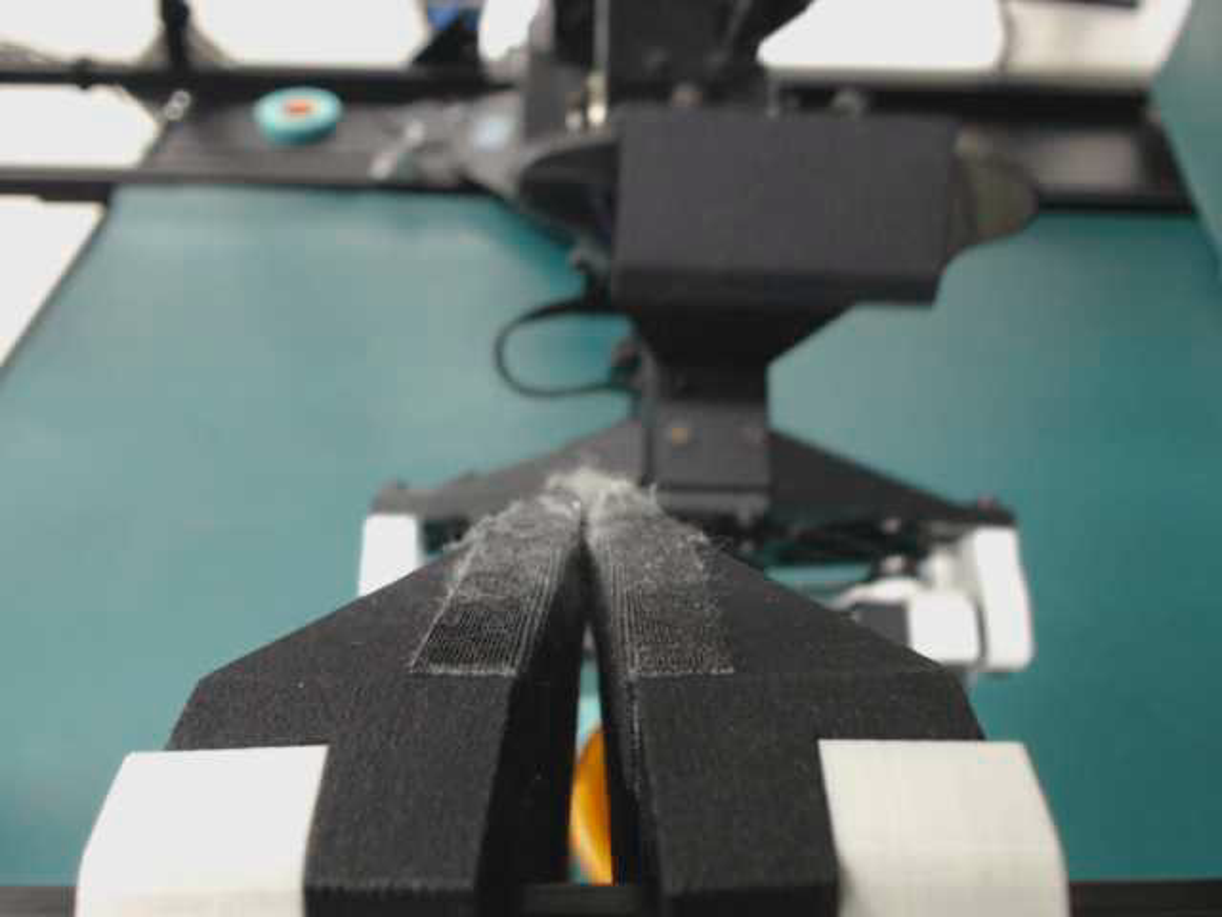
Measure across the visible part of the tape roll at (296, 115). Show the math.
Physical size ≈ 6.0 cm
Edge pixels: (252, 116), (340, 116)
Apparent size = 340 - 252 = 88 px
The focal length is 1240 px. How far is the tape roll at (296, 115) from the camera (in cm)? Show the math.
Distance = focal length × physical size / apparent size = 1240 × 6.0 / 88 = 84.5 cm
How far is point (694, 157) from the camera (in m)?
0.209
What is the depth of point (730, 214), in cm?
20.8
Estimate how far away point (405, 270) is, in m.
0.714
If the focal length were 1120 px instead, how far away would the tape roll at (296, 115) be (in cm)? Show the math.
Distance = focal length × physical size / apparent size = 1120 × 6.0 / 88 = 76.4 cm
